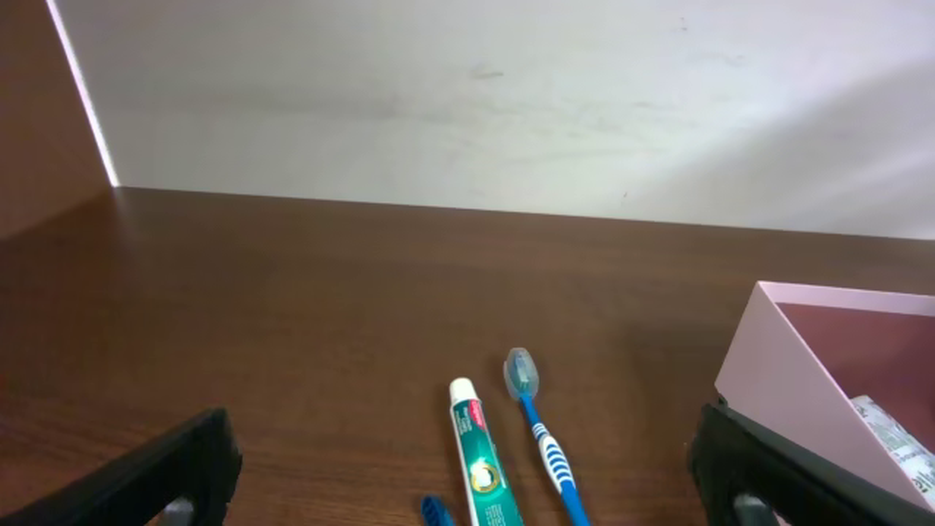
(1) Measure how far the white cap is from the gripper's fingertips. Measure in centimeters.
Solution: About 21.9 cm
